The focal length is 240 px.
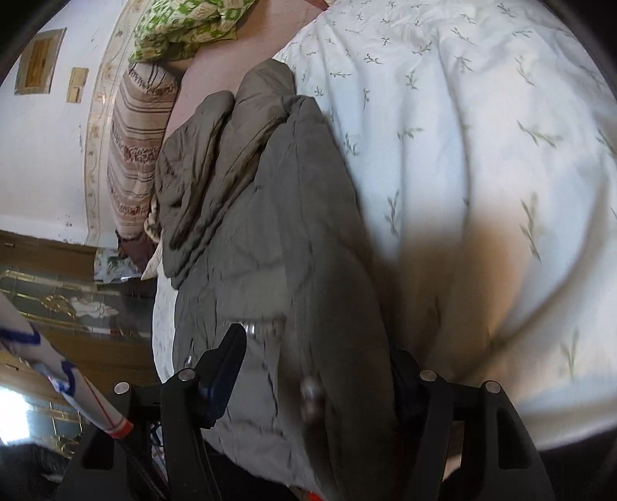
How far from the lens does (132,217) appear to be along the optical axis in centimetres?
80.0

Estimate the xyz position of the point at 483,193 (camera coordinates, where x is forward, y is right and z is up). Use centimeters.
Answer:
(7.8, 7.8, 3.2)

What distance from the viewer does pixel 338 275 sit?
10.1cm

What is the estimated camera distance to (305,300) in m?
0.11

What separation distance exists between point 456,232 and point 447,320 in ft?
0.14

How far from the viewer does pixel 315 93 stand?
0.772ft

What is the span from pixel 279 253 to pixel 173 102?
27.79 inches

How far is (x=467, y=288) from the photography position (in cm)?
8.8

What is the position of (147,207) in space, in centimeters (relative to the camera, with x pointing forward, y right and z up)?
(81.2, -65.7, 24.8)

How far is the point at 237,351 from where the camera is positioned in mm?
97

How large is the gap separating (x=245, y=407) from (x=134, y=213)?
96.4cm

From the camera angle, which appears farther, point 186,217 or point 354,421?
point 186,217

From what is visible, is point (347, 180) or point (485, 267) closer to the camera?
point (485, 267)

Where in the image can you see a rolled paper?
(58,369)

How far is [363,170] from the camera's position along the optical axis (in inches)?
5.97

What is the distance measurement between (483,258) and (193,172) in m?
0.32

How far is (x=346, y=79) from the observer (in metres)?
0.18
